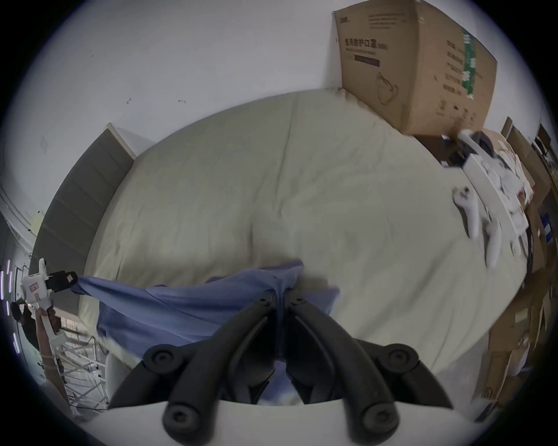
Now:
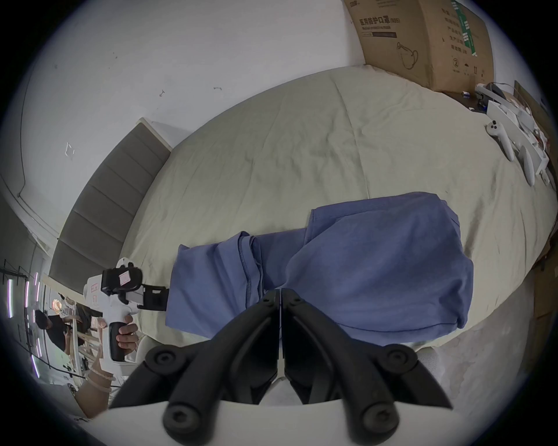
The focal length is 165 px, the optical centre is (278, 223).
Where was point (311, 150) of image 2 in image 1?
[230, 222]
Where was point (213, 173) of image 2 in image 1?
[155, 218]
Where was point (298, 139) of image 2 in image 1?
[225, 201]
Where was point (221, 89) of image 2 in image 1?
[185, 102]
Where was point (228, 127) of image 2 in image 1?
[180, 154]
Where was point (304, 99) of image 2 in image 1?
[253, 136]
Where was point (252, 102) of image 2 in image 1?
[211, 123]
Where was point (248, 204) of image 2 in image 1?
[174, 270]
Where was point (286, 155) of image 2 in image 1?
[209, 222]
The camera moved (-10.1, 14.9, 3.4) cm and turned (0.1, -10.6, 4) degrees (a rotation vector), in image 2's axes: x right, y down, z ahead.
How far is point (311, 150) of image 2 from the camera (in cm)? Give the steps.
Same point in image 1: (230, 222)
Lens distortion: too large to triangulate
Depth ≈ 30.4 cm
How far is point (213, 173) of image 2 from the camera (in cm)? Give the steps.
Same point in image 1: (155, 218)
Lens distortion: too large to triangulate
Depth ≈ 42.6 cm
